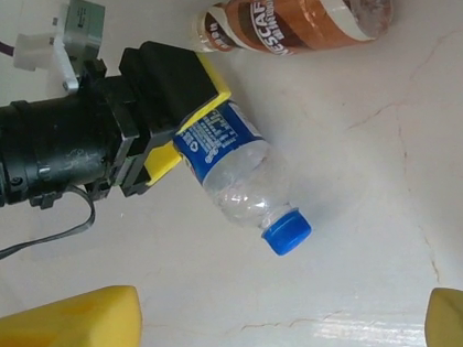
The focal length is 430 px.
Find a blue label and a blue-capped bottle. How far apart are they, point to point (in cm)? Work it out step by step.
Blue label: pixel (225, 129), depth ≈ 30.8 cm
Blue-capped bottle: pixel (239, 170), depth ≈ 30.5 cm
Gap in the image plane ≈ 3.1 cm
Depth gap = 30.8 - 30.5 = 0.3 cm
Distance = sqrt(gap in the image plane^2 + depth gap^2) = sqrt(3.1^2 + 0.3^2) = 3.1 cm
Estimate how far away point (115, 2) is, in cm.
44.8
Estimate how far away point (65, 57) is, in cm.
27.2
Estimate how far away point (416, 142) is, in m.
0.28
